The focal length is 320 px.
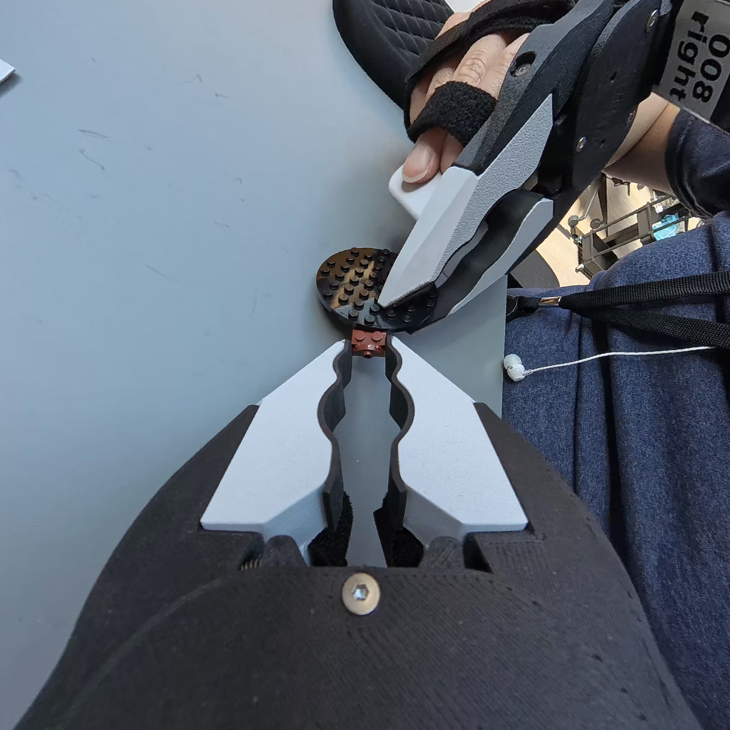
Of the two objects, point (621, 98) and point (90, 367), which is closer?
point (90, 367)

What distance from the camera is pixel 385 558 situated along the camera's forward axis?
15.9cm

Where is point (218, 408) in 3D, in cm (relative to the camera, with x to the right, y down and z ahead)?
(-6.0, 1.8, 13.3)

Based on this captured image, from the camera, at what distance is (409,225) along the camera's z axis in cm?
22.1

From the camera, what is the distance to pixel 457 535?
62 mm

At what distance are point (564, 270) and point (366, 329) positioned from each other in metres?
2.299

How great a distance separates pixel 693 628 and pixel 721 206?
32.3 centimetres

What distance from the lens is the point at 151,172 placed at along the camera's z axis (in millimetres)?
139

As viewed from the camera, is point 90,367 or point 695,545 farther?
point 695,545

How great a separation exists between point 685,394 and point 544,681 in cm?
22.1

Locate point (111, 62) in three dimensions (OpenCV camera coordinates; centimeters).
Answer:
(-10.6, -12.7, 13.9)

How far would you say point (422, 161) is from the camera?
14.9 cm

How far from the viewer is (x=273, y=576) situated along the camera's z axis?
5.2cm

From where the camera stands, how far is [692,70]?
134 millimetres

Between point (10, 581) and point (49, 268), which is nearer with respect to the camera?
point (10, 581)

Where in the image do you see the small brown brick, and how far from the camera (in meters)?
[368, 345], 0.148 meters

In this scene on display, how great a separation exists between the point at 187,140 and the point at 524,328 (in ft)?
0.819

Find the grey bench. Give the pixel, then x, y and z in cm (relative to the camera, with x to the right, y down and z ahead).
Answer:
[154, 237], at (-8.6, -5.2, 13.4)

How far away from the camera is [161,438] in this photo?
12.1 cm
